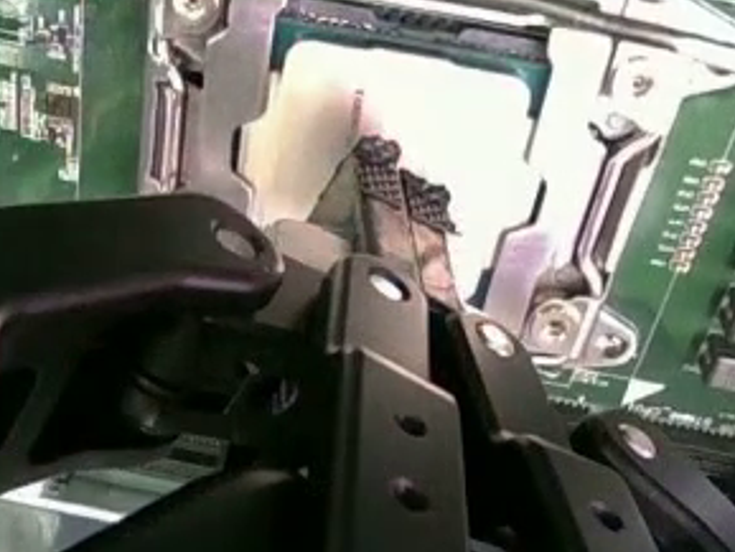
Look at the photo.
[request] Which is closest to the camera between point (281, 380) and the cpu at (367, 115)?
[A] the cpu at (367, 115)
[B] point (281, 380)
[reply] [B]
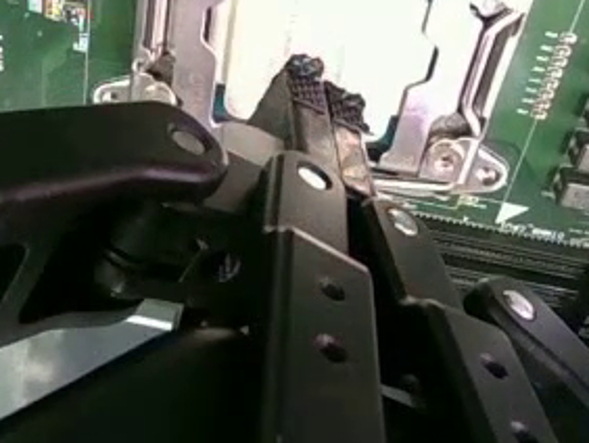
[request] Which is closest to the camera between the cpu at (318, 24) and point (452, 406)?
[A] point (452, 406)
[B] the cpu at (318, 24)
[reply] [A]
